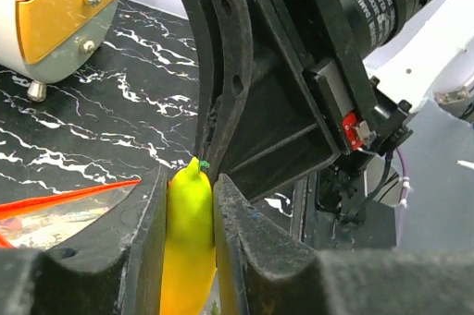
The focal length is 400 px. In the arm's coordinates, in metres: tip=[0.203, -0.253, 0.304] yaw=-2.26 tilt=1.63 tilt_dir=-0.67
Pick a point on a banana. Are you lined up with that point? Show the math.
Banana: at (190, 254)
Spot straight below the gripper: (190, 184)
Gap right in the picture ≈ 0.003 m
Gap up in the picture ≈ -0.024 m
Picture right, in the arm's axes = (cos(yaw), sin(yaw)) = (cos(-2.26), sin(-2.26)) = (-0.636, -0.772)
Picture up, in the arm's axes = (-sin(yaw), cos(yaw)) = (0.772, -0.636)
Move = gap right × picture right + gap up × picture up = 0.003 × (-0.636, -0.772) + (-0.024) × (0.772, -0.636) = (-0.020, 0.013) m
Target = tip + move = (0.203, -0.253) + (-0.020, 0.013) = (0.183, -0.240) m
Length of the move = √((-0.020)² + 0.013²) = 0.024 m
Lined up (within 0.02 m)? 0.024 ≥ 0.02, so no
